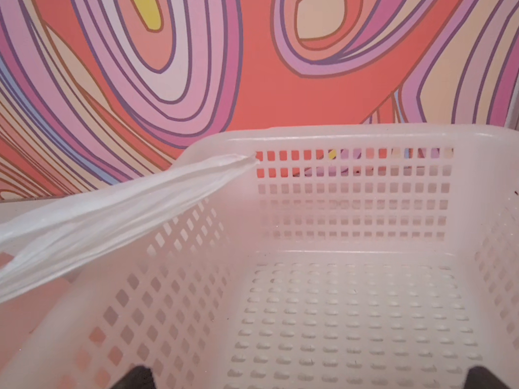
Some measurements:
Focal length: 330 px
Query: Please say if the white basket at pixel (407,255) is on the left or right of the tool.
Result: Right
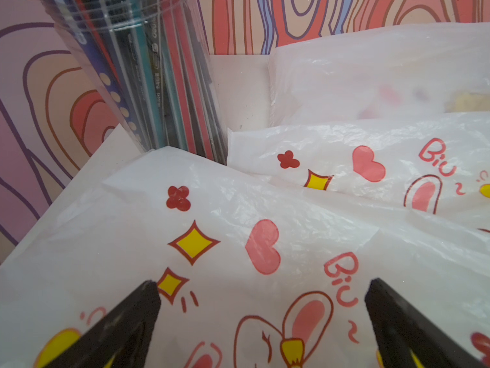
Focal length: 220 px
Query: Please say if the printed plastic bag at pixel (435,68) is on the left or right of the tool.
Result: Right
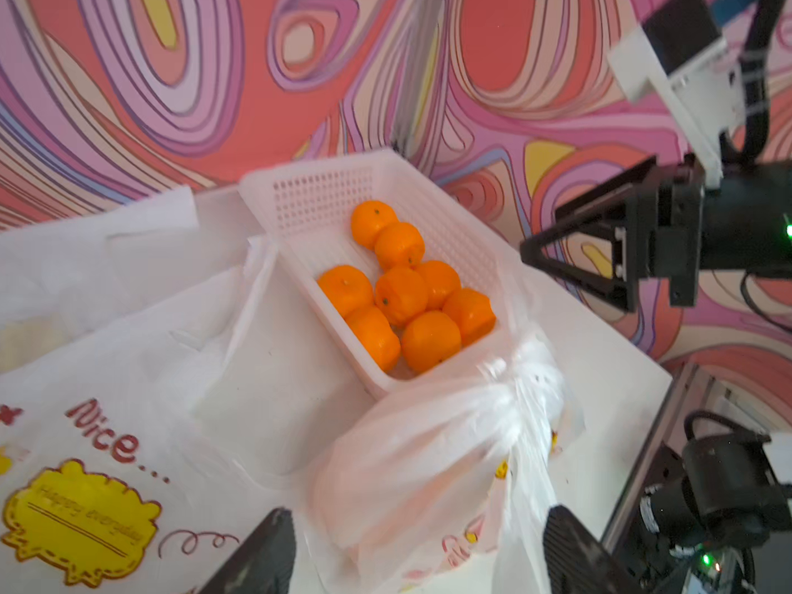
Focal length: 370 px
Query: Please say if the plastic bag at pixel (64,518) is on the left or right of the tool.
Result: Left
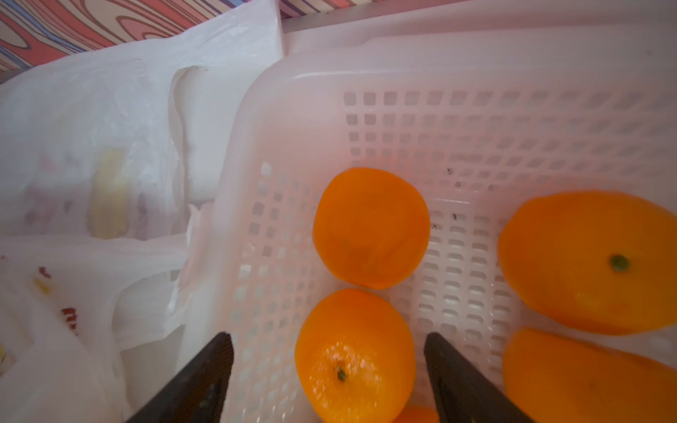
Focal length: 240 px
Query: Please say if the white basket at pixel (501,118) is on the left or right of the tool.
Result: Right
